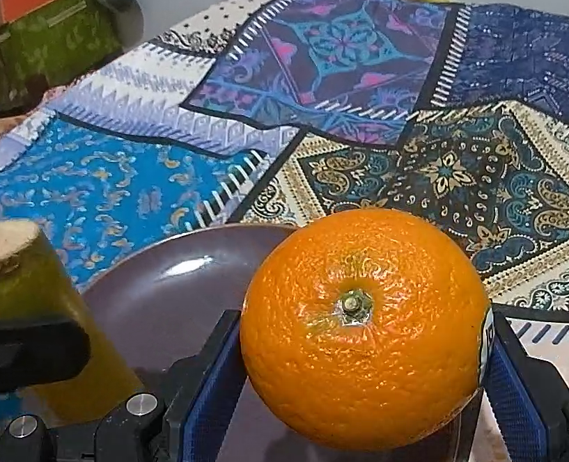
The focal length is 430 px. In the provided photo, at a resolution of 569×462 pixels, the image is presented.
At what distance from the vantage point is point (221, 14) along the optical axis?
16.81 inches

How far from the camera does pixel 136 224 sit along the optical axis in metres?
0.271

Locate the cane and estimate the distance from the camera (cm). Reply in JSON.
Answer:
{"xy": [25, 305], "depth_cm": 9.9}

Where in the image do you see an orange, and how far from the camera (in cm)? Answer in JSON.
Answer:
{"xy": [364, 329], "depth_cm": 8.7}

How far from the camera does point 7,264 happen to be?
0.093 m

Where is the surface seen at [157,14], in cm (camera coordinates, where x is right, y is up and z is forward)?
(-48.2, 75.4, 135.0)

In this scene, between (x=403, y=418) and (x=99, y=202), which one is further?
(x=99, y=202)

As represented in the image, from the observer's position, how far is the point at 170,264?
0.758ft

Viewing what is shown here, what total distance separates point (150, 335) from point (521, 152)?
25.7cm

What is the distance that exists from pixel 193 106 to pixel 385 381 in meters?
0.332

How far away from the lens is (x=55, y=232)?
274mm

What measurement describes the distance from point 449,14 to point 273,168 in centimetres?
28.7

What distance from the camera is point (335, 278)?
0.309 feet

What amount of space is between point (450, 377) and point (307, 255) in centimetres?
4.3

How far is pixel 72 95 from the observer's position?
396mm

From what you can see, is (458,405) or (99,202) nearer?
(458,405)

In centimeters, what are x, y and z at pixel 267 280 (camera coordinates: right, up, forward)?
(-0.4, -1.2, 10.4)

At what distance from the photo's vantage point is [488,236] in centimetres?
23.1

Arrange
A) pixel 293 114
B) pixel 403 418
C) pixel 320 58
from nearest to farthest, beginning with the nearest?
1. pixel 403 418
2. pixel 293 114
3. pixel 320 58
